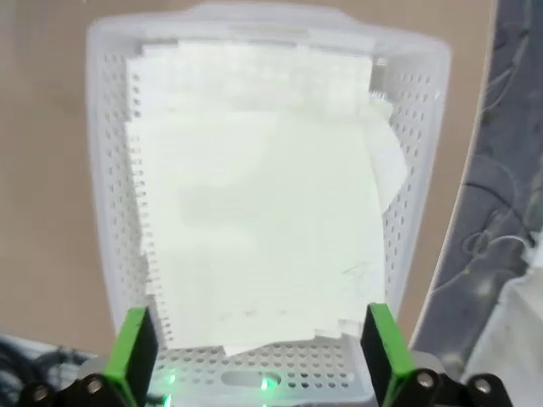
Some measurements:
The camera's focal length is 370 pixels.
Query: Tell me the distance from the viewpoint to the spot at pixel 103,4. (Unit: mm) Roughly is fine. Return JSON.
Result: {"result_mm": 242}
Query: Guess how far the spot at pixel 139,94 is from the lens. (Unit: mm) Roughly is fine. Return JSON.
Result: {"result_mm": 233}
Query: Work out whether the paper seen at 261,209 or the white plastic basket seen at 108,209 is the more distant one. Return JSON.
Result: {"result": "paper"}
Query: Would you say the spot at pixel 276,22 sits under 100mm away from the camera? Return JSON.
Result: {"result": false}
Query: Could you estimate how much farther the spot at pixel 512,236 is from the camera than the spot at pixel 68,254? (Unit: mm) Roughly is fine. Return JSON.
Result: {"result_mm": 989}
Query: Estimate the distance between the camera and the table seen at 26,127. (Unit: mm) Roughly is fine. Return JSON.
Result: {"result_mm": 273}
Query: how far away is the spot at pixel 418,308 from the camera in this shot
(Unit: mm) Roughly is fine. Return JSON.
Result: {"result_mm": 340}
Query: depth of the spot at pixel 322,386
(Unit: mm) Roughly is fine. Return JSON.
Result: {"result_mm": 296}
